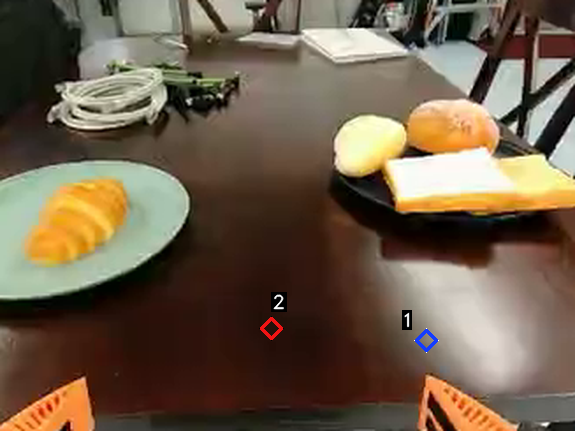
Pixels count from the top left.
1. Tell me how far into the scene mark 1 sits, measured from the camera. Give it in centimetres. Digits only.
31.8
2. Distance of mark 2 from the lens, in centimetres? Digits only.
32.2
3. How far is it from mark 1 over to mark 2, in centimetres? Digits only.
11.8
